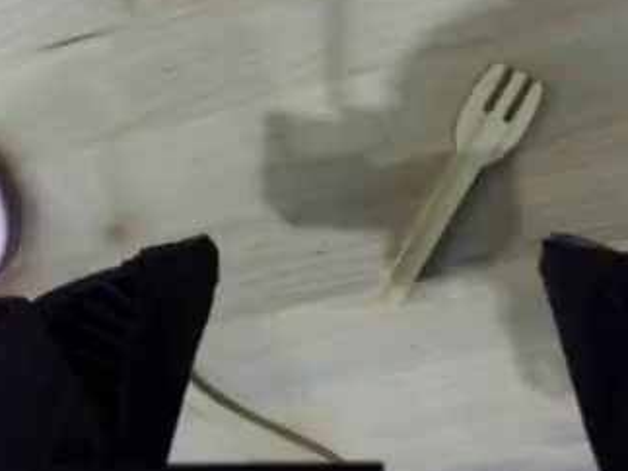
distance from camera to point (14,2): 30.9 centimeters
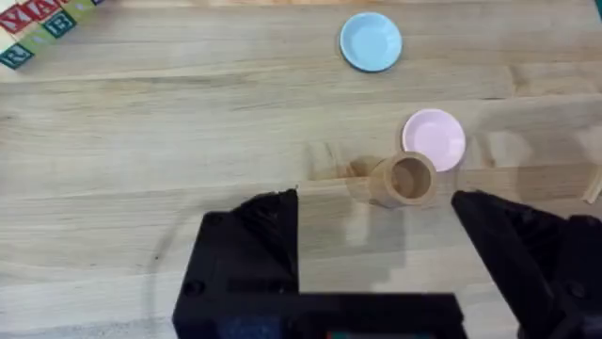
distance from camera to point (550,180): 43.6 centimeters
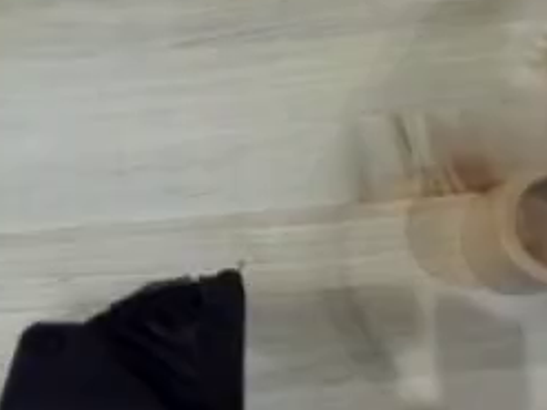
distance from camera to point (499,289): 40.8 centimeters
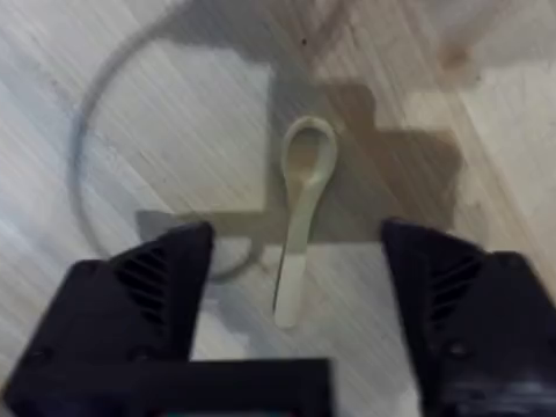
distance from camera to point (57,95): 18.6 centimeters
